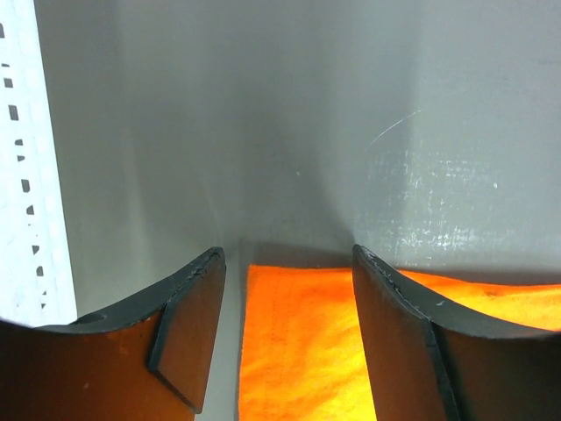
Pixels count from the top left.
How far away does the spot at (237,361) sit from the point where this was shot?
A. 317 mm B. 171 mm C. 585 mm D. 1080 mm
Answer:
B
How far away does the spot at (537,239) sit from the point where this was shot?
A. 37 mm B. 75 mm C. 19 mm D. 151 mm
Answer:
D
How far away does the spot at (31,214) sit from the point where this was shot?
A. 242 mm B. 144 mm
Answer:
B
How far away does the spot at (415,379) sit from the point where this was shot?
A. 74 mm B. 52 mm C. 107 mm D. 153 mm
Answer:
A
